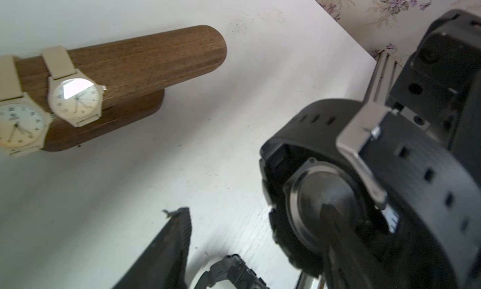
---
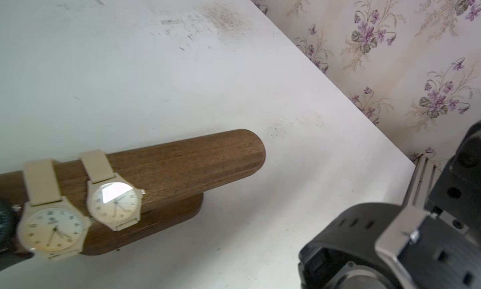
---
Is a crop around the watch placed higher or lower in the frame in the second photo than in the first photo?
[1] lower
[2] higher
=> [1] lower
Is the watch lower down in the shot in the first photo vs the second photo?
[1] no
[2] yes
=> [1] no
